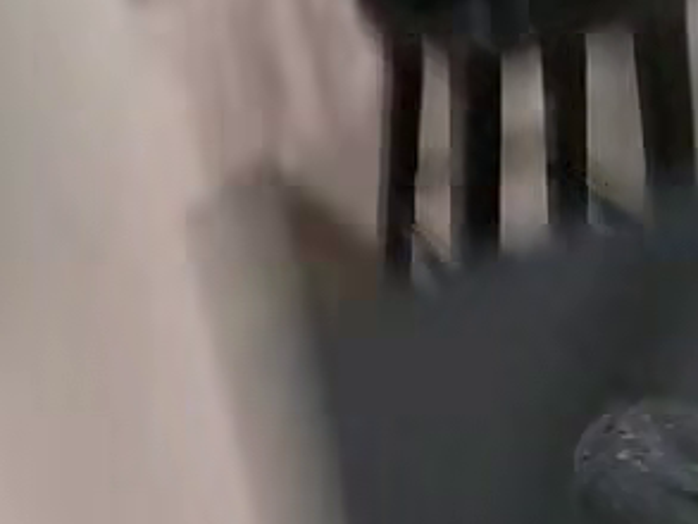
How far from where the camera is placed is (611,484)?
0.086m

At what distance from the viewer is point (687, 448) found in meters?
0.087

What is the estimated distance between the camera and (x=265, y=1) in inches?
37.65

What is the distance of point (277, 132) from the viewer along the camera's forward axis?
40.06 inches

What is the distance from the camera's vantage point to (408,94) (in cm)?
88.1

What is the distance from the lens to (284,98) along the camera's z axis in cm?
100.3

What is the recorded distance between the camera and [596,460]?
3.58 inches

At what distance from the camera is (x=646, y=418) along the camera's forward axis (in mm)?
97
